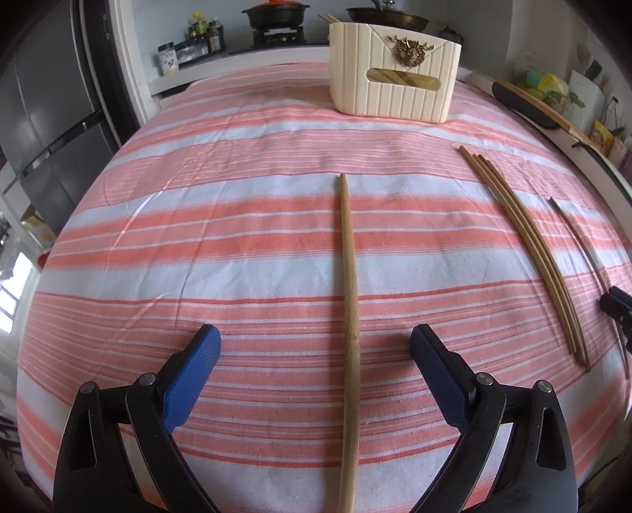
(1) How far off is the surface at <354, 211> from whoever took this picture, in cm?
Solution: Roughly 16 centimetres from the viewpoint.
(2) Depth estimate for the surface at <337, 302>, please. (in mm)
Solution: Maybe 122 millimetres.
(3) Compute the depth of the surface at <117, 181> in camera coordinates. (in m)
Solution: Close to 0.21 metres.
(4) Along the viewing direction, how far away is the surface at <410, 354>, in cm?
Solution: I'd estimate 10 centimetres.
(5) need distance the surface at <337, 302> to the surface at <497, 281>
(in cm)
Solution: The distance is about 11 centimetres.
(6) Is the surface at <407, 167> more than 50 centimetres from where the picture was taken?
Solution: no
